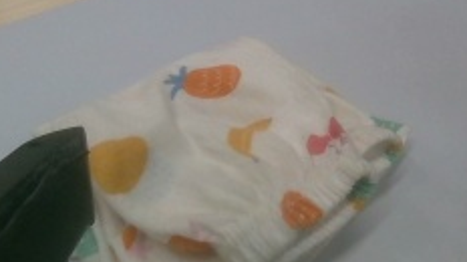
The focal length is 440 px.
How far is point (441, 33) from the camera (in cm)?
32.3
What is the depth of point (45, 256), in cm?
7.3
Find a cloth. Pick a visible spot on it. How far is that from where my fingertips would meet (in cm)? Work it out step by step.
Where the fingertips would meet: pixel (281, 146), depth: about 11.4 cm
Cloth: pixel (242, 162), depth: about 20.0 cm
Forward = object depth - fingertip depth = 20.0 - 11.4 = 8.6 cm
Right of the fingertips: about -1.0 cm
Down from the fingertips: about 1.3 cm
Straight-line distance = sqrt(forward^2 + right^2 + down^2) = sqrt(8.6^2 + (-1.0)^2 + 1.3^2) = 8.8 cm
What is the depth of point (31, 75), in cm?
26.7
